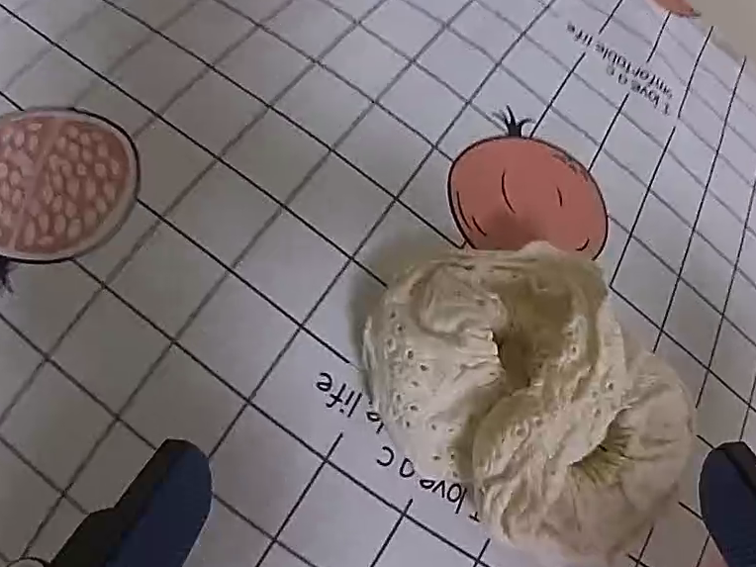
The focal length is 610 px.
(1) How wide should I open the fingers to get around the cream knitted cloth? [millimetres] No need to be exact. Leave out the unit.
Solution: 73
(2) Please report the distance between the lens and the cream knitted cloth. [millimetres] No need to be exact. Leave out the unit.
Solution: 176
